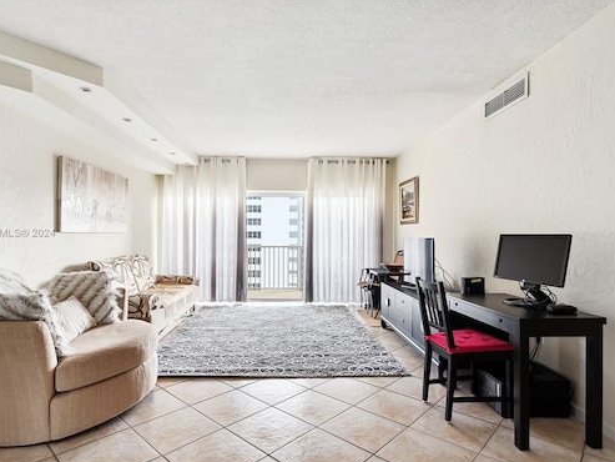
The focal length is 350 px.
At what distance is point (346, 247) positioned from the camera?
19.4 ft

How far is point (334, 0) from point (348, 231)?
4202 millimetres

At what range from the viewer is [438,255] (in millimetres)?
4333

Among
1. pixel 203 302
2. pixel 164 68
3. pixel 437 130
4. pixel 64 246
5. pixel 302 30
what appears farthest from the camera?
pixel 203 302

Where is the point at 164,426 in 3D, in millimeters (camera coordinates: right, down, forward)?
(-904, 1227, 2144)

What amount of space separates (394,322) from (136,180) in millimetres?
4214

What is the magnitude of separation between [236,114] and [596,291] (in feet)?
11.2

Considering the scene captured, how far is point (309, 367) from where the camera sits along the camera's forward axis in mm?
3107

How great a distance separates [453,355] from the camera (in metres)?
2.26

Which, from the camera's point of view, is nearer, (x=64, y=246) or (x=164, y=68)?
(x=164, y=68)

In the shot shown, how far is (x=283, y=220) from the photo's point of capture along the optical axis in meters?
6.68

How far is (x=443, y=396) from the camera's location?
2618 mm

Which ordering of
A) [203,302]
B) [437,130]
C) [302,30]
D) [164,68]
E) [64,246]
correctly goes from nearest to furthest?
[302,30], [164,68], [64,246], [437,130], [203,302]

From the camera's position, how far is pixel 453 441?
6.72ft

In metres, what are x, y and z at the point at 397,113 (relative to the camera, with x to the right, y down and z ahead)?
(0.96, -1.26, 3.79)

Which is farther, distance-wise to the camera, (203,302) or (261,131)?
(203,302)

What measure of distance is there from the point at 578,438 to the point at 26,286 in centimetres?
399

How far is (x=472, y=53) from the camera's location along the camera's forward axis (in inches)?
101

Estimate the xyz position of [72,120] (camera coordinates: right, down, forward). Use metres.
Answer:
(-2.07, -0.97, 3.00)

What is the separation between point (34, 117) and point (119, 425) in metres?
2.66

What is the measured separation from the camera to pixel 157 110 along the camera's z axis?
3622 millimetres

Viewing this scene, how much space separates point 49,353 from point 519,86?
149 inches

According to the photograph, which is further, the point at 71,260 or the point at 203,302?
the point at 203,302
